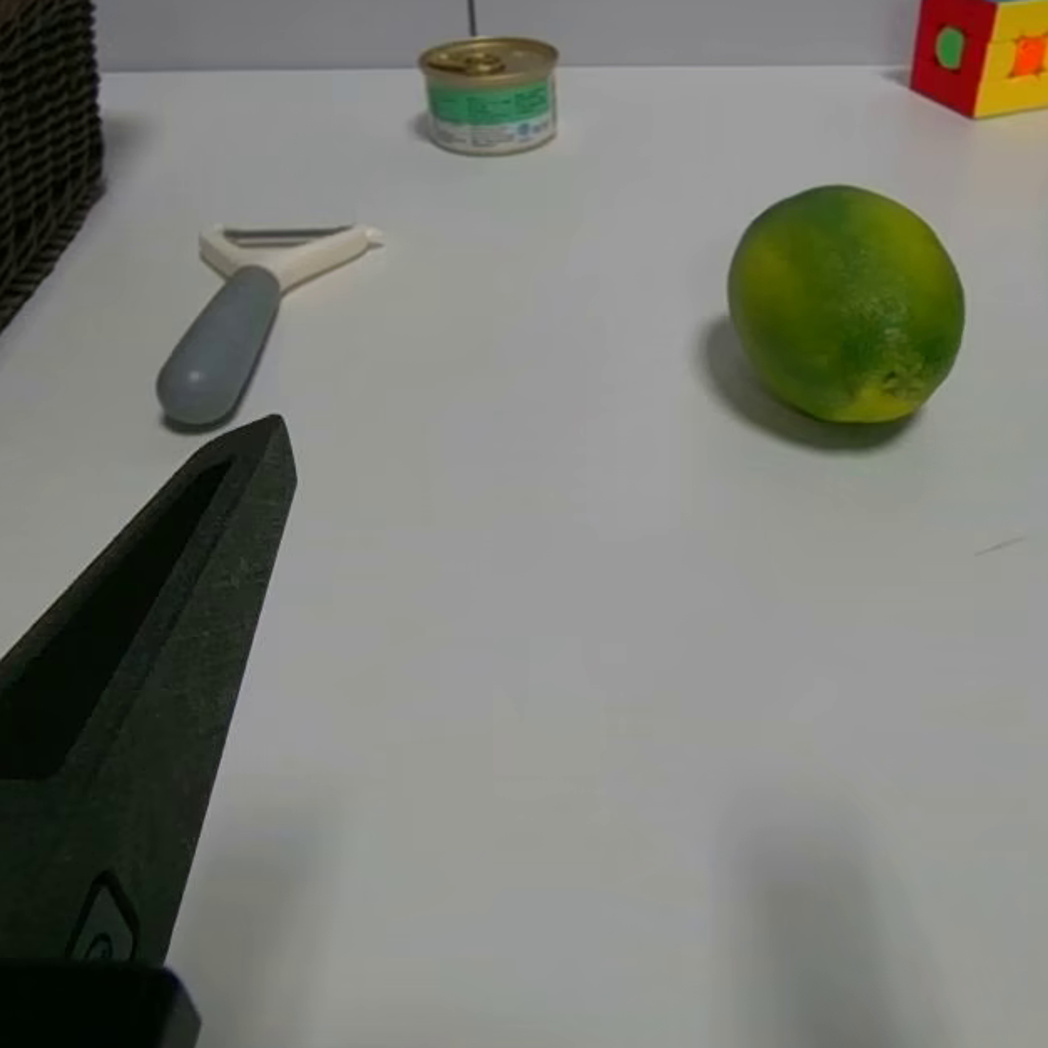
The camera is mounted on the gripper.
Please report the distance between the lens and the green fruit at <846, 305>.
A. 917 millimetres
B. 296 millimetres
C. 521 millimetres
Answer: B
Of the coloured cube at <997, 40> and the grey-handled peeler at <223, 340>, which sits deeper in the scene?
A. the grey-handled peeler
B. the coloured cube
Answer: B
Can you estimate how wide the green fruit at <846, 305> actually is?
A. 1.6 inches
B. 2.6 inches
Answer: B
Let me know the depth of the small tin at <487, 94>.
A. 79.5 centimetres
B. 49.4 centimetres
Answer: B
